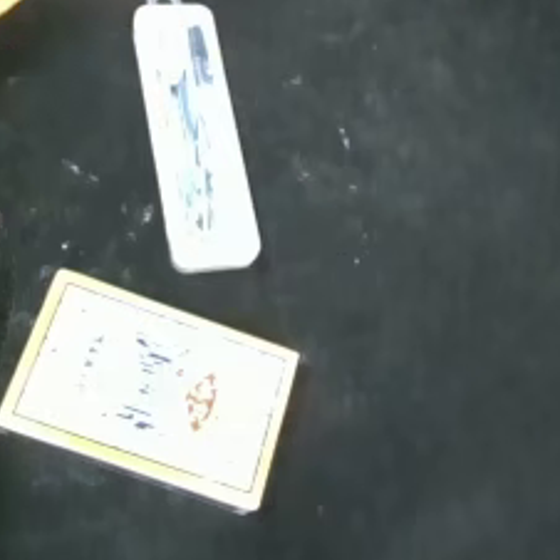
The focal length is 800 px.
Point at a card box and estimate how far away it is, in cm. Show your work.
Location: (147, 387)
Edge pixels: (25, 346), (278, 434)
Apparent size = sqrt((278 - 25)^2 + (434 - 346)^2) = 268 px
Real size ≈ 9.7 cm
Distance = focal length * real size / apparent size = 800 * 9.7 / 268 = 29.0 cm
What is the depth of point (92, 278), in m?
0.32
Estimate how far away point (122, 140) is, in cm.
34.4
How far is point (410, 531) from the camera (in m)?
0.31
